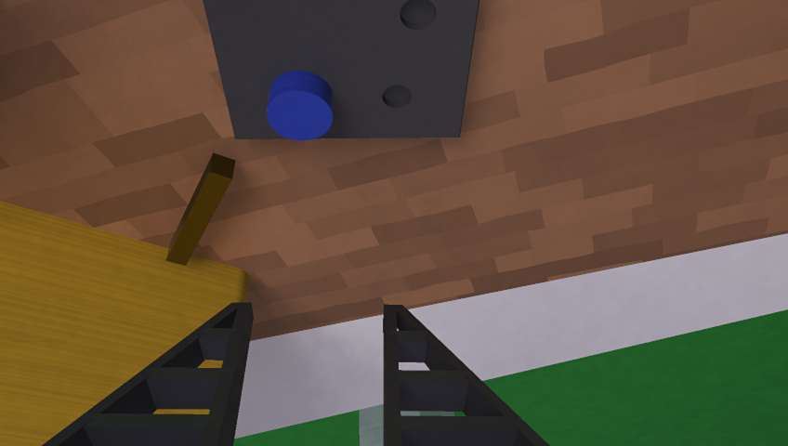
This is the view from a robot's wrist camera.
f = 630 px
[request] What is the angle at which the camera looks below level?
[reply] 39 degrees
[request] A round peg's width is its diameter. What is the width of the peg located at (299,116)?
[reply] 0.024 m
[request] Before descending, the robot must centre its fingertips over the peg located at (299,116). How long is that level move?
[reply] 0.031 m
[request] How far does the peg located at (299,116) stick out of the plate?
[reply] 0.011 m
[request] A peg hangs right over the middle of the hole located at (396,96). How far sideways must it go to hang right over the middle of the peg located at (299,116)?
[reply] 0.035 m
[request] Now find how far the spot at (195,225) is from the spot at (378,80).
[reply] 0.115 m
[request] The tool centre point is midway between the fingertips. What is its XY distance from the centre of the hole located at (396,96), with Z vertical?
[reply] 0.038 m
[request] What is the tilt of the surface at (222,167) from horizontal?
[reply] 90 degrees
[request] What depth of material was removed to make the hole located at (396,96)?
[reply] 0.004 m
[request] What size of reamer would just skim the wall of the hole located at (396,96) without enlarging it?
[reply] 0.011 m
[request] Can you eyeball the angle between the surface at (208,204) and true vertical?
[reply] 90 degrees
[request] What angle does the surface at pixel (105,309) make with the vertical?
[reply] 0 degrees
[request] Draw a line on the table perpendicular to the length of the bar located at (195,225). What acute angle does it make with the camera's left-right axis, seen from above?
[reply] 32 degrees
